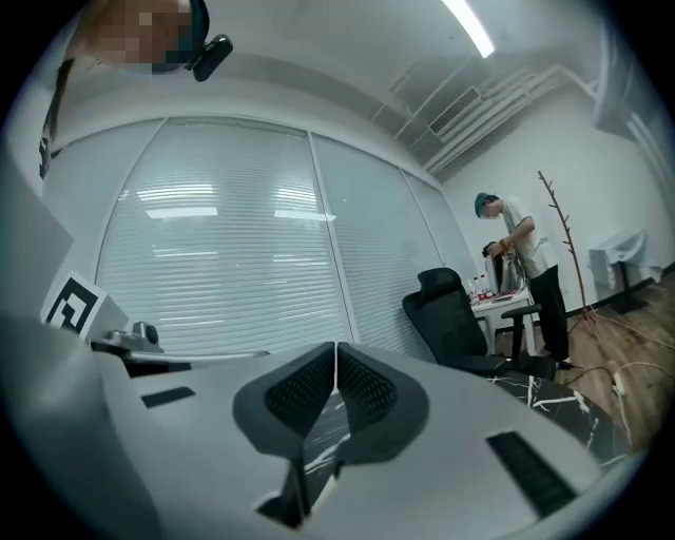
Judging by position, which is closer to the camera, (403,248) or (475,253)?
(403,248)

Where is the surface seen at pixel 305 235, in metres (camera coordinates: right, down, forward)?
(-0.160, -0.144, 0.728)

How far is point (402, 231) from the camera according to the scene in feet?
3.677

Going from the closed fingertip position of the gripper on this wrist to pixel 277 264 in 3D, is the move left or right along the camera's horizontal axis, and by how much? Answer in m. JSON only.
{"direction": "left", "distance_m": 0.244}

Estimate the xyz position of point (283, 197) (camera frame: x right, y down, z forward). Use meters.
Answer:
(-0.283, -0.346, 0.739)

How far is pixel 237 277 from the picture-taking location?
530 mm

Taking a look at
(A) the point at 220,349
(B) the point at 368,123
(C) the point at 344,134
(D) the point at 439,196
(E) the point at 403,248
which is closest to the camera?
(A) the point at 220,349

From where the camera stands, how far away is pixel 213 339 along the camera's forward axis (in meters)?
0.422

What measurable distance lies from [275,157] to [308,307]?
34.49 inches

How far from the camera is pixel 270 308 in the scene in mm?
553

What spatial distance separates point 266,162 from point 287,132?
1.450 ft

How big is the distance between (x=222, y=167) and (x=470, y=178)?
2885mm

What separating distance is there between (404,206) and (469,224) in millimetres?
1376

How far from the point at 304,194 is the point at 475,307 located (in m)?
1.445

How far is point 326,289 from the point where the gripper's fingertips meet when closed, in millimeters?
587

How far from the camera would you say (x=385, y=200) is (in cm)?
115.5

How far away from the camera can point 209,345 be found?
40.7cm

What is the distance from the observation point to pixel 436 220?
1.515 m

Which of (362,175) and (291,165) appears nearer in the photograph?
(291,165)

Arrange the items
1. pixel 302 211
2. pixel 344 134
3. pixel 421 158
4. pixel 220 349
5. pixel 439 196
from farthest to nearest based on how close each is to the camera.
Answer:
pixel 421 158
pixel 439 196
pixel 344 134
pixel 302 211
pixel 220 349

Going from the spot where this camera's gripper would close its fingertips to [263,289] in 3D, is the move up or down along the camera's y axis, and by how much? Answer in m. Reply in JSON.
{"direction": "down", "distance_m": 0.035}

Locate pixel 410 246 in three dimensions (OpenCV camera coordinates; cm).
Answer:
(52.7, -14.9, 110.8)

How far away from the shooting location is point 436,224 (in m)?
1.489

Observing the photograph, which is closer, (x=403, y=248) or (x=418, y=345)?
(x=418, y=345)

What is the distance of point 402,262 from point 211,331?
1.053 meters

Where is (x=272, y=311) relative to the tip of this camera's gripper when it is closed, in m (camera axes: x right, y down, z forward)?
(-0.242, 0.116, 0.446)

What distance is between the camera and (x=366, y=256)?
869 mm
